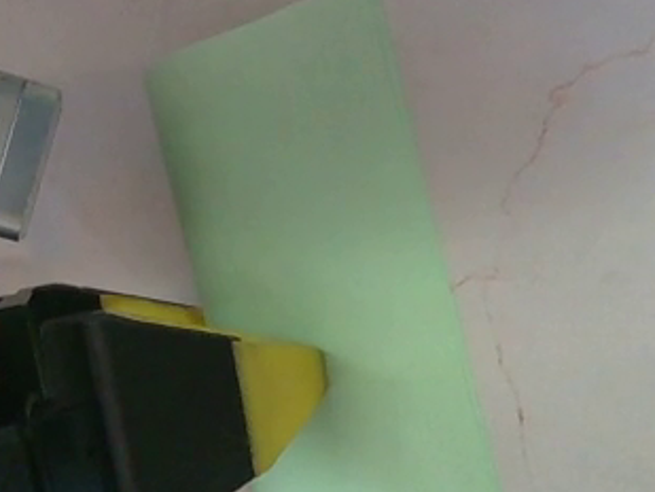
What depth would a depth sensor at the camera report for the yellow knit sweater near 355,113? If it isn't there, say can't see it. can't see it
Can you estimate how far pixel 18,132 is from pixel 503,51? 4.9in
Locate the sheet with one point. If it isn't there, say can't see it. 355,389
